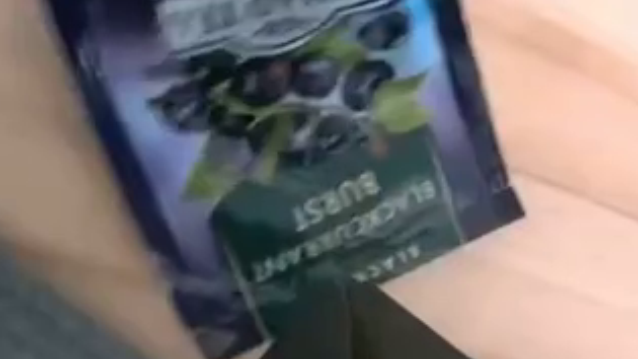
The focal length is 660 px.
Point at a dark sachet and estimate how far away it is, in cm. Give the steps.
Location: (276, 74)
Endpoints: (105, 149), (459, 8)
Span in pixels = √((459 - 105)² + (149 - 8)²) = 381 px
Real span ≈ 5.8 cm
Distance = focal length × real span / span in pixels = 660 × 5.8 / 381 = 10.0 cm
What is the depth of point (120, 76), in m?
0.092
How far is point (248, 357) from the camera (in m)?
0.116
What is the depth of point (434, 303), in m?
0.126
